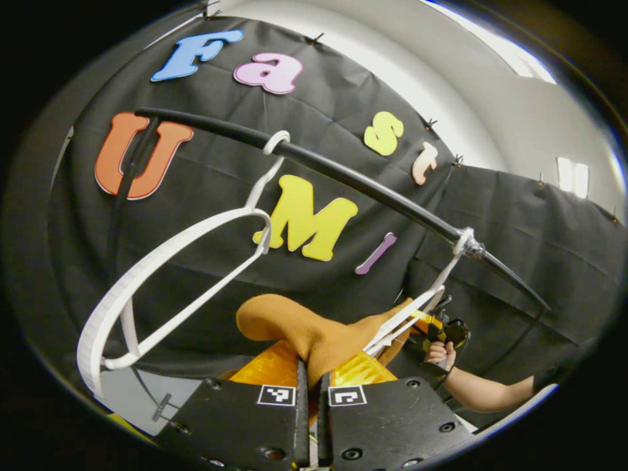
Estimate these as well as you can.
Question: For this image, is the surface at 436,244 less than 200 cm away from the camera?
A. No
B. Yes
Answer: B. Yes

